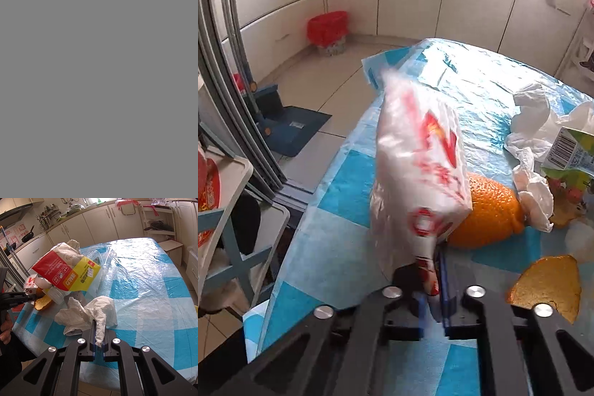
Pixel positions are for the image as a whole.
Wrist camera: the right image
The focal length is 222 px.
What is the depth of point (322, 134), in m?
0.731
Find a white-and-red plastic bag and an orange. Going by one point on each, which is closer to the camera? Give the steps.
White-and-red plastic bag: at (419, 161), depth ~ 9.3 cm
Orange: at (488, 211), depth ~ 12.8 cm
Comparison: 9.3 < 12.8
Answer: white-and-red plastic bag
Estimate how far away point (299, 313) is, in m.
0.103
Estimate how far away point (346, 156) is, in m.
0.167
